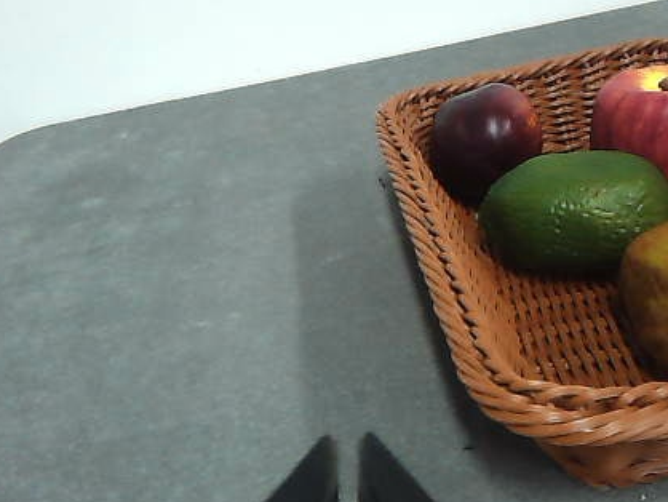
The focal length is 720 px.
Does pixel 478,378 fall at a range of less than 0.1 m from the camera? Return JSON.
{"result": false}
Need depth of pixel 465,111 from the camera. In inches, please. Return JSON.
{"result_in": 15.4}
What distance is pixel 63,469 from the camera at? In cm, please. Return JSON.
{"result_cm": 30.4}
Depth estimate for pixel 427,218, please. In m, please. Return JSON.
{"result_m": 0.304}
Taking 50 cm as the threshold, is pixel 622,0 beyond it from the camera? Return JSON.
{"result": true}
